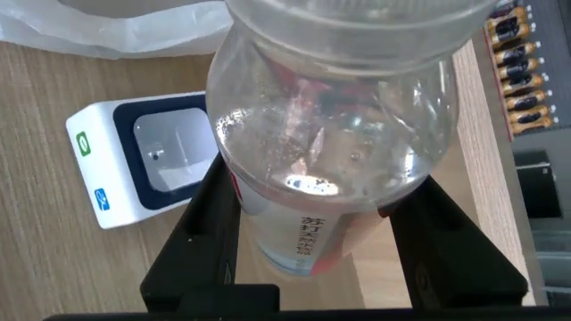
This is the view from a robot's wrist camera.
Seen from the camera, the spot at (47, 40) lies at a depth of 21.4cm.
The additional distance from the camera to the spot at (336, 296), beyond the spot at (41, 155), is 25.9cm.
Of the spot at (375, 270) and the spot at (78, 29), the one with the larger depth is the spot at (375, 270).
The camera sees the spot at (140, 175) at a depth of 22.2cm.
